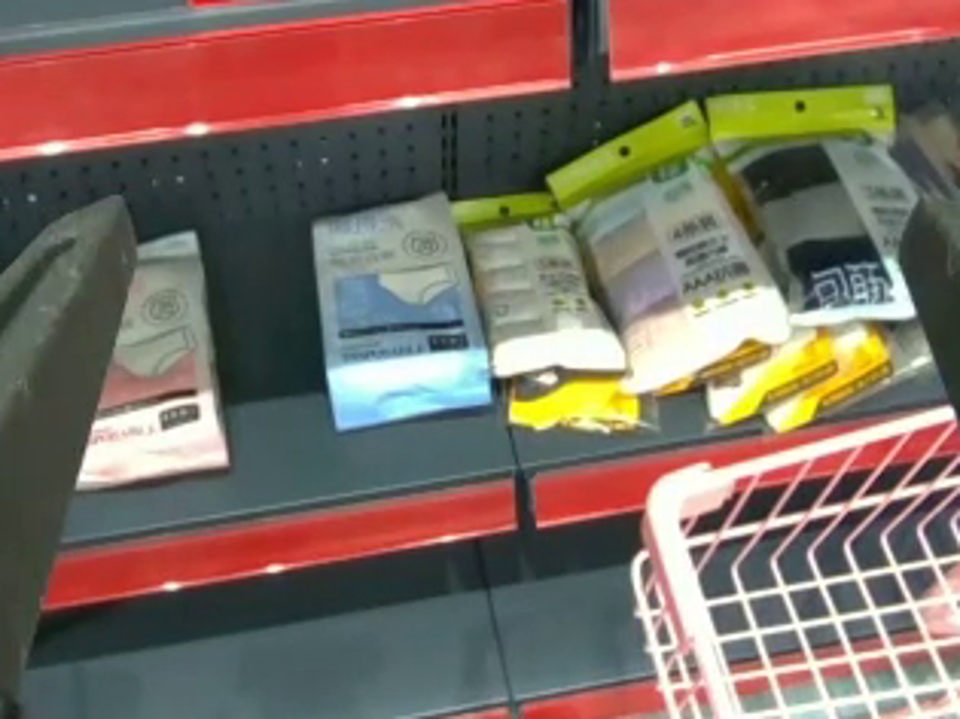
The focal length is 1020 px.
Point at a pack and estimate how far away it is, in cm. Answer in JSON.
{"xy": [409, 370], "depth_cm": 72.4}
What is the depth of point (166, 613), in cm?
104.3
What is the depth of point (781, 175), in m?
0.779
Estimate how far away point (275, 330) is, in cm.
79.6
